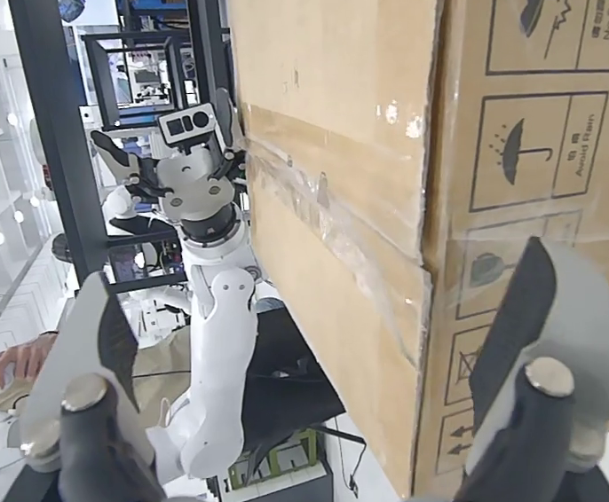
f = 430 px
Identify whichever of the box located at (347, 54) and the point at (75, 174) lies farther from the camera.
point at (75, 174)

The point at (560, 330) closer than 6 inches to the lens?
Yes

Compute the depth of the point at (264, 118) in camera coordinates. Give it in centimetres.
30.1

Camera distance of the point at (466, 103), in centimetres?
11.1

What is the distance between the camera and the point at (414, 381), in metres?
0.156

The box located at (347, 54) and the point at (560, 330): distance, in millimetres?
121

